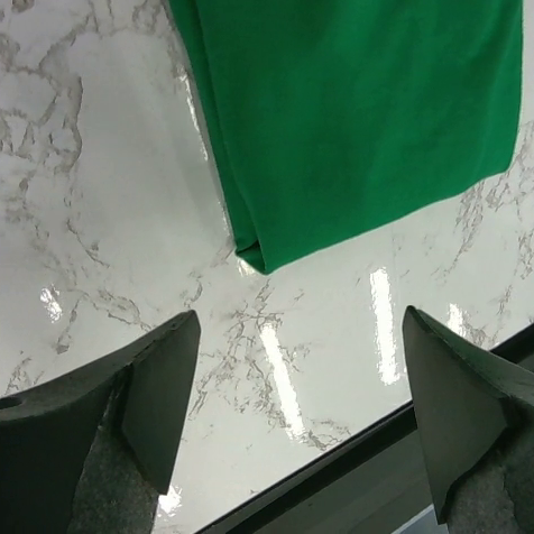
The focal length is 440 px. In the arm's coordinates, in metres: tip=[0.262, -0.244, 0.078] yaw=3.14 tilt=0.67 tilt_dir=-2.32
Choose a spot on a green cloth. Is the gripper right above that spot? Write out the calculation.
Green cloth: pixel (358, 110)
Going straight down, the gripper lands at: (238, 262)
Gap right in the image ≈ 0.051 m
Gap up in the image ≈ 0.063 m
Image right, in the arm's axes = (cos(yaw), sin(yaw)) = (cos(3.14), sin(3.14)) = (-1.000, 0.002)
Image up, in the arm's axes = (-sin(yaw), cos(yaw)) = (-0.002, -1.000)
Move = gap right · image right + gap up · image up = 0.051 · (-1.000, 0.002) + 0.063 · (-0.002, -1.000) = (-0.051, -0.063) m
Goal = tip + move = (0.262, -0.244) + (-0.051, -0.063) = (0.211, -0.307) m
Distance to move = √((-0.051)² + (-0.063)²) = 0.081 m
Lined up (within 0.02 m)? 0.081 ≥ 0.02, so no
